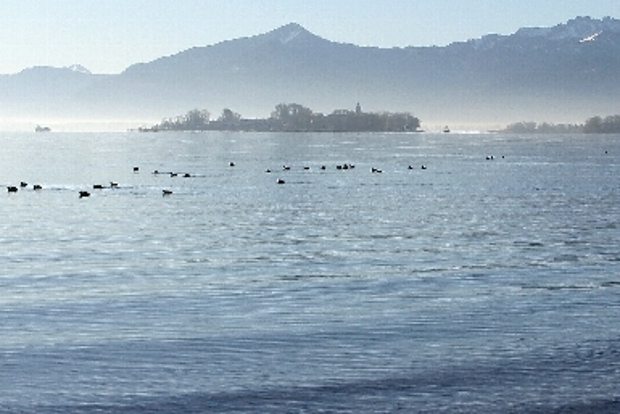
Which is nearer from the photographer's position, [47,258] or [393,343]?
[393,343]

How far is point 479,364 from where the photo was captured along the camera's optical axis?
50.9 ft

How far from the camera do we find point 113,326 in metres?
20.2

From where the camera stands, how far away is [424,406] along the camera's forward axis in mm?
13130

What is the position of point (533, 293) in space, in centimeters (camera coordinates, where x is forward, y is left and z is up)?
(2256, -463, -180)

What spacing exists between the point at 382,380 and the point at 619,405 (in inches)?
130

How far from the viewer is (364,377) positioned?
49.0 ft

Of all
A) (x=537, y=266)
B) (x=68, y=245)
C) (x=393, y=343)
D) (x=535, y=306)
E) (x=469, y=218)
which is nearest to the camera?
(x=393, y=343)

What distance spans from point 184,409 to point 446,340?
5.46 m

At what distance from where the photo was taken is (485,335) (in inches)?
702

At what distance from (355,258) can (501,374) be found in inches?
616

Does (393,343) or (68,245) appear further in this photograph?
(68,245)

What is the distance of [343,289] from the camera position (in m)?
24.3

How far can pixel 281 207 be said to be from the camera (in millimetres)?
52241

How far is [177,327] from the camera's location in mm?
19703

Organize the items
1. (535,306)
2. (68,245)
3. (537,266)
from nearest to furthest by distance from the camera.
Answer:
(535,306) < (537,266) < (68,245)

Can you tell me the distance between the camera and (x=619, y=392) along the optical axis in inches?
524

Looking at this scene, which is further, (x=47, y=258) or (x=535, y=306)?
(x=47, y=258)

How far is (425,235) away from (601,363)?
69.7 ft

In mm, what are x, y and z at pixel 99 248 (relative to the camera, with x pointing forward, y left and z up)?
(34606, 6410, -1259)

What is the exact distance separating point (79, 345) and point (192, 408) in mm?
5190

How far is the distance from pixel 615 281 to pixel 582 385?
35.4 feet

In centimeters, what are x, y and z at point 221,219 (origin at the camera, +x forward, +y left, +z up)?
(4531, 354, -50)
